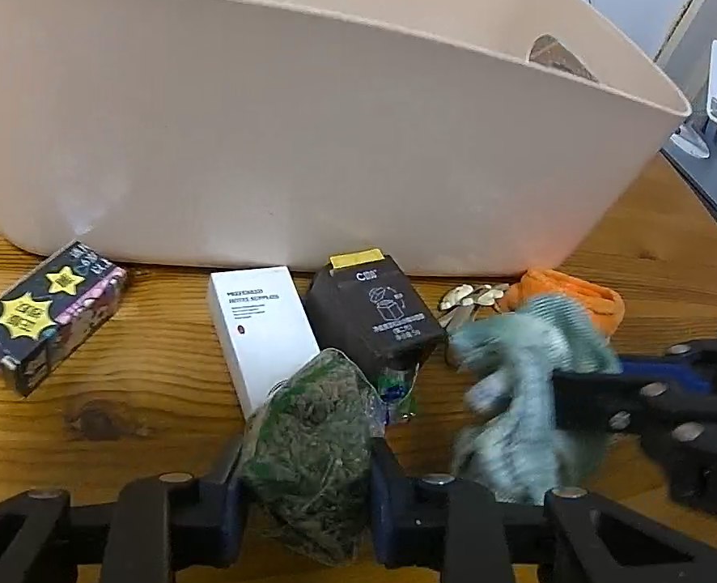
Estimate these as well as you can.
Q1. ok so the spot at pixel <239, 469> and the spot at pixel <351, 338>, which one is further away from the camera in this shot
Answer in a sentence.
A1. Depth comparison of the spot at pixel <239, 469> and the spot at pixel <351, 338>: the farther is the spot at pixel <351, 338>.

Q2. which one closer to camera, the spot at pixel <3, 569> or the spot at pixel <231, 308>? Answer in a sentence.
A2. Of the spot at pixel <231, 308> and the spot at pixel <3, 569>, the one nearer the lens is the spot at pixel <3, 569>.

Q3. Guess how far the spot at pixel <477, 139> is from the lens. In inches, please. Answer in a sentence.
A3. From where the picture was taken, the spot at pixel <477, 139> is about 8.0 inches away.

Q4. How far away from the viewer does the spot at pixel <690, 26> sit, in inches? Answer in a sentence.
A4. The range from the camera to the spot at pixel <690, 26> is 32.2 inches.

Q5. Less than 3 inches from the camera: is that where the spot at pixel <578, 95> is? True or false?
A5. False.

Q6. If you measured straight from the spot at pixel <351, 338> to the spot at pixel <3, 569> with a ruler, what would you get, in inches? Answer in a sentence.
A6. The vector from the spot at pixel <351, 338> to the spot at pixel <3, 569> has a length of 6.1 inches.

